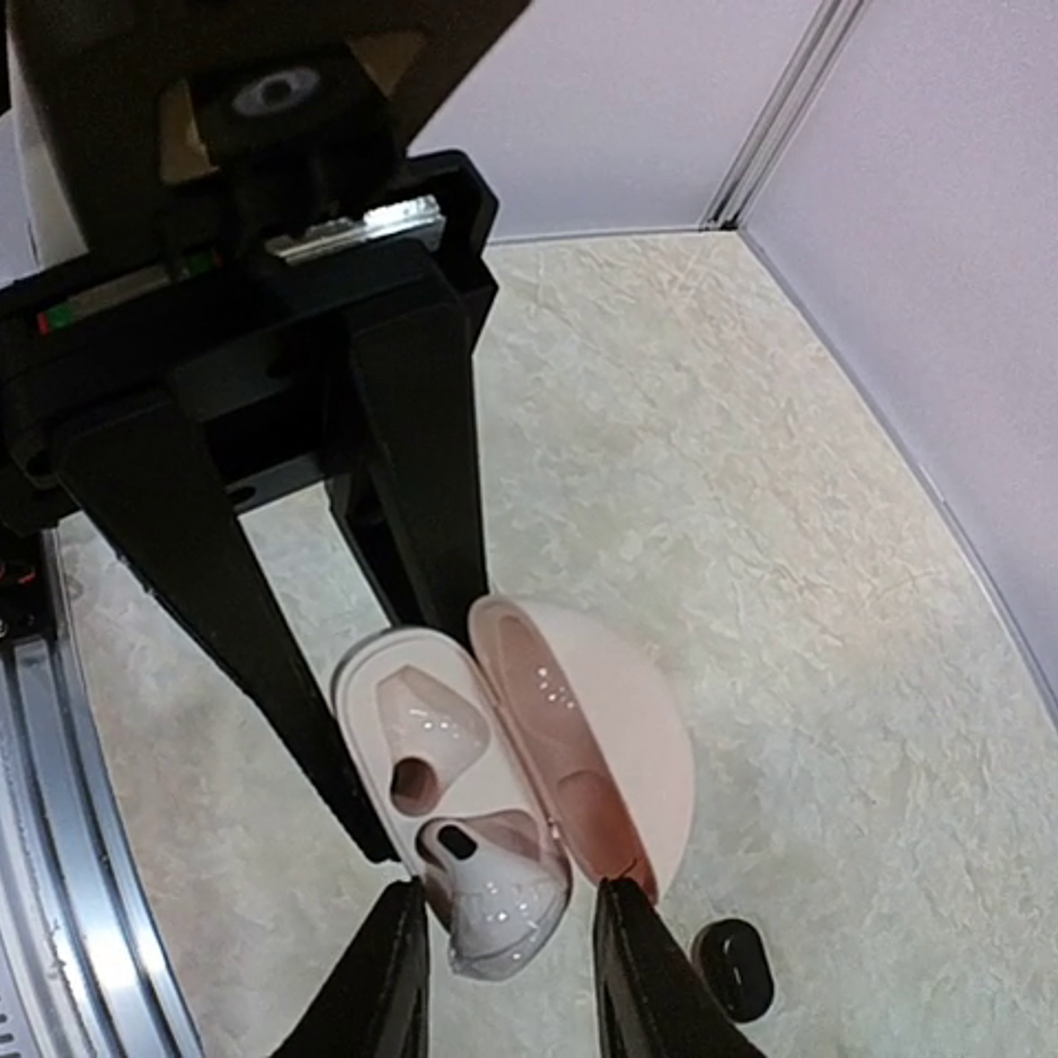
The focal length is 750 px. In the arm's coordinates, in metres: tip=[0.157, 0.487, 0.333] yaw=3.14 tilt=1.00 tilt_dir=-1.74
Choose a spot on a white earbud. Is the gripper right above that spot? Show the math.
White earbud: at (510, 898)
Where the gripper would land: (510, 913)
Offset right in the image ≈ -0.003 m
Offset up in the image ≈ 0.002 m
Image right, in the arm's axes = (cos(yaw), sin(yaw)) = (cos(3.14), sin(3.14)) = (-1.000, 0.002)
Image up, in the arm's axes = (-sin(yaw), cos(yaw)) = (-0.002, -1.000)
Move = offset right × image right + offset up × image up = -0.003 × (-1.000, 0.002) + 0.002 × (-0.002, -1.000) = (0.003, -0.002) m
Target = tip + move = (0.157, 0.487) + (0.003, -0.002) = (0.160, 0.485) m
Distance to move = √(0.003² + (-0.002)²) = 0.004 m
Lined up (within 0.02 m)? 0.004 < 0.02, so yes
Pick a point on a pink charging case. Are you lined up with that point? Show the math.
Pink charging case: at (545, 739)
Where the gripper would land: (510, 913)
Offset right in the image ≈ 0.002 m
Offset up in the image ≈ 0.022 m
Image right, in the arm's axes = (cos(yaw), sin(yaw)) = (cos(3.14), sin(3.14)) = (-1.000, 0.002)
Image up, in the arm's axes = (-sin(yaw), cos(yaw)) = (-0.002, -1.000)
Move = offset right × image right + offset up × image up = 0.002 × (-1.000, 0.002) + 0.022 × (-0.002, -1.000) = (-0.002, -0.022) m
Target = tip + move = (0.157, 0.487) + (-0.002, -0.022) = (0.155, 0.465) m
Distance to move = √((-0.002)² + (-0.022)²) = 0.022 m
Lined up (within 0.02 m)? 0.022 ≥ 0.02, so no
